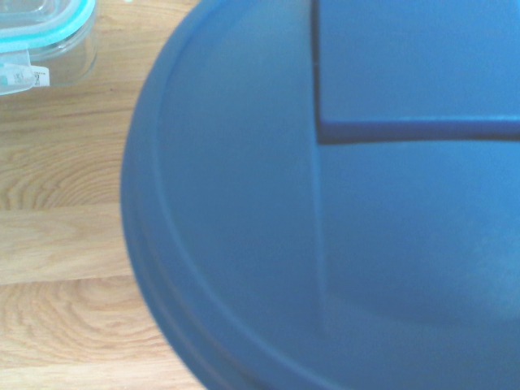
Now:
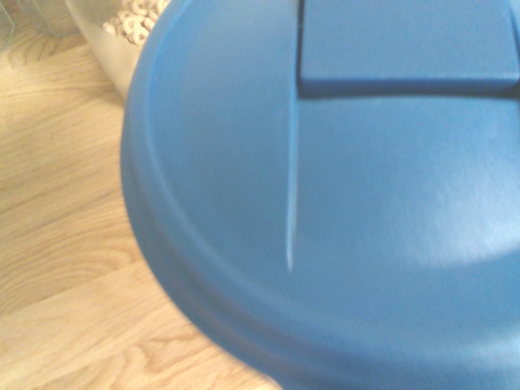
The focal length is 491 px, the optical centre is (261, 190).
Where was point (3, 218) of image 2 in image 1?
[107, 118]
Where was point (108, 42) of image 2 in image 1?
out of view
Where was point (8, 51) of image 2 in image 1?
out of view
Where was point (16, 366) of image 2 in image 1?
[85, 253]
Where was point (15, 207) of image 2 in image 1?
[120, 111]
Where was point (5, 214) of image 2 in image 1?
[110, 114]
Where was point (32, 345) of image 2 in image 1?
[104, 240]
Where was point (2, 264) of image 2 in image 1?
[96, 159]
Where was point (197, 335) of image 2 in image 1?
hidden
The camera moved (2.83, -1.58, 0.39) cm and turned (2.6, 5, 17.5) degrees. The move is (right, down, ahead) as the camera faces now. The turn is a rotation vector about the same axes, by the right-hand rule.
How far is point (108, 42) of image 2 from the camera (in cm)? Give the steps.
In image 1: out of view, so can't triangulate
Depth by eye ≈ 33.6 cm
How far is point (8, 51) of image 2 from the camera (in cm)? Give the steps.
In image 1: out of view, so can't triangulate
Depth by eye ≈ 41.0 cm
